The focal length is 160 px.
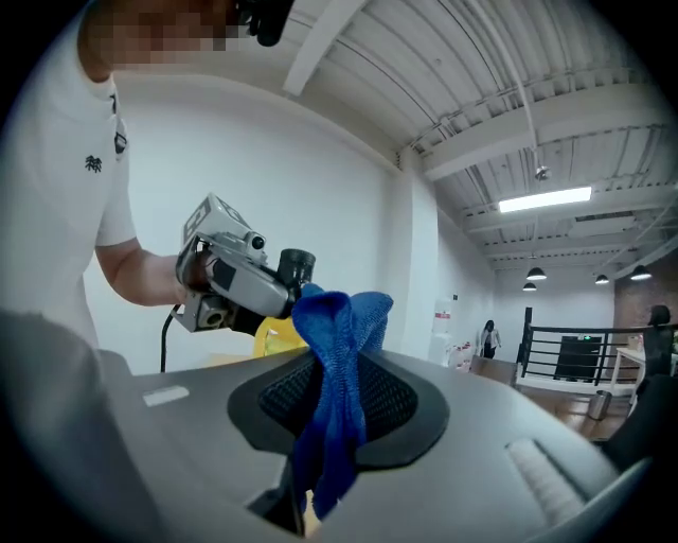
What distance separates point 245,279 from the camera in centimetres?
10.8

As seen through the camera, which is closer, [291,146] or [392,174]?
[291,146]

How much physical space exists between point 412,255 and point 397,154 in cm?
125.8

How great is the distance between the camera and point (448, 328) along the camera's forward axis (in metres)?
1.718

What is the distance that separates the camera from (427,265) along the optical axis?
4.718 ft

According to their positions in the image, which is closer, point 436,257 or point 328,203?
point 328,203

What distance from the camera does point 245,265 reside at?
115mm

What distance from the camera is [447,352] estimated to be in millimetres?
1603

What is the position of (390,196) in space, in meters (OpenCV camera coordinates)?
(0.512, -0.766, 1.579)

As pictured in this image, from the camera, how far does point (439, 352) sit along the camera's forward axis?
155.1cm

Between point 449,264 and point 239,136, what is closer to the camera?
point 239,136

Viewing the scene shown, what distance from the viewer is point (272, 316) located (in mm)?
107

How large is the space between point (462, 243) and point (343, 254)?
2.827 metres

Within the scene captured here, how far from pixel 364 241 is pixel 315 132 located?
1.081 meters

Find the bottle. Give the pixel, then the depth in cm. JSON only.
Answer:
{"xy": [279, 317], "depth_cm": 10.7}

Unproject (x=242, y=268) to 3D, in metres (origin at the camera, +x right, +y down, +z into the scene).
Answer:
(-0.077, 0.000, 0.111)

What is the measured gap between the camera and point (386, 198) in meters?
1.540

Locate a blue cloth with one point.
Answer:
[333, 381]

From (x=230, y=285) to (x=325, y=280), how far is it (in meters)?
1.029
